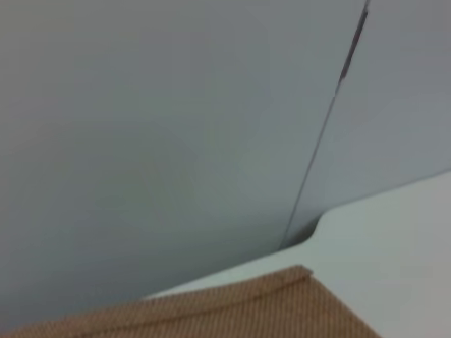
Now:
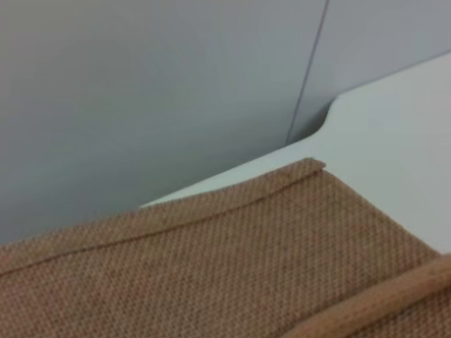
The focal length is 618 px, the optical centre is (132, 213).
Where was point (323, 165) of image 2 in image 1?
[310, 272]
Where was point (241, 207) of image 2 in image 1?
[242, 302]
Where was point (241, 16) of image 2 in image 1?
[249, 146]
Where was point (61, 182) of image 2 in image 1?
[92, 269]
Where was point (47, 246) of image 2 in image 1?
[84, 324]
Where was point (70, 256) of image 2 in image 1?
[102, 333]
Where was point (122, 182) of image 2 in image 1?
[141, 272]
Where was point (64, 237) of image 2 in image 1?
[98, 317]
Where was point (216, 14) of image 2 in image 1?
[229, 144]
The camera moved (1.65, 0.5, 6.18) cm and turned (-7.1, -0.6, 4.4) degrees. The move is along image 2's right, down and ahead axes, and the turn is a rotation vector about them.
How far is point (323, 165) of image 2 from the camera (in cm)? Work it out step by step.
Same point in image 1: (310, 272)
Lens distortion: small
With the camera's turn undone = (310, 272) rotated by (7.1, 0.6, -4.4) degrees = (318, 181)
Disparity in y = 181 − 165 = 16 px
Pixels from centre = 181 − 213 = -32 px
Depth = (focal length × move down − pixels from centre × move ahead) ÷ disparity = (618 × 0.5 − (-32) × 6.18) ÷ 16 = (309 − (-197.76)) ÷ 16 = 506.76 ÷ 16 = 31.7 cm
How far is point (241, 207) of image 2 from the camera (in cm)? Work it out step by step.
Same point in image 1: (242, 302)
Lens distortion: small
With the camera's turn undone = (242, 302) rotated by (7.1, 0.6, -4.4) degrees = (251, 216)
Disparity in x = 251 − 241 = 10 px
Pixels from centre = 251 − 132 = 119 px
Depth = (focal length × move right − pixels from centre × move ahead) ÷ disparity = (618 × 1.65 − 119 × 6.18) ÷ 10 = (1019.7 − 735.42) ÷ 10 = 284.28 ÷ 10 = 28.4 cm
